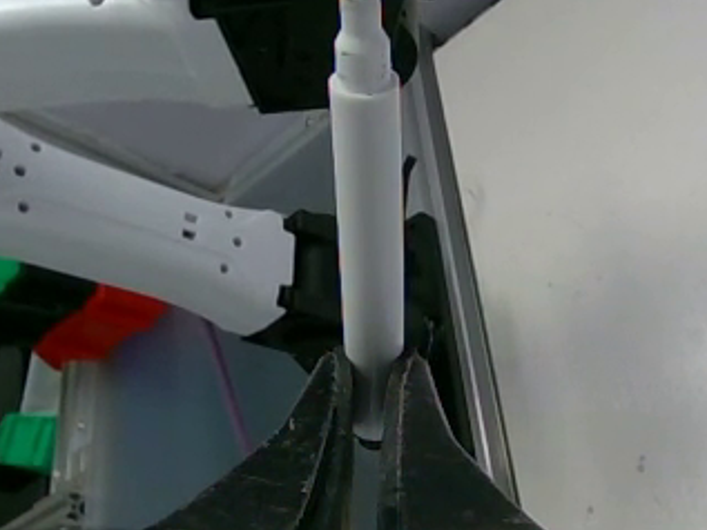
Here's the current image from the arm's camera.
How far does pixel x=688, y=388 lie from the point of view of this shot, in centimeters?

47

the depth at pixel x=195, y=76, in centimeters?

32

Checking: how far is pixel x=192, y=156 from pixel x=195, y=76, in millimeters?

566

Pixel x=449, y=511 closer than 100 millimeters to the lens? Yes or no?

yes

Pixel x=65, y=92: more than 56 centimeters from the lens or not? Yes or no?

no

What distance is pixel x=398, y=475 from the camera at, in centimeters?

9

